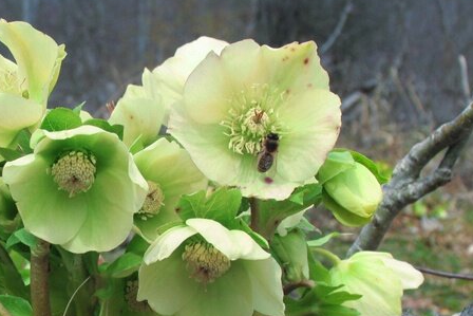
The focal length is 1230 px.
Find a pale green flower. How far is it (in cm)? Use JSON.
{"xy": [257, 114], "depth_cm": 46.7}
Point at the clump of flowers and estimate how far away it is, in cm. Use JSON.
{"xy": [84, 258], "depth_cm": 49.1}
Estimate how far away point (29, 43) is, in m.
0.47
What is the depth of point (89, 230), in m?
0.47
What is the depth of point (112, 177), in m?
0.47
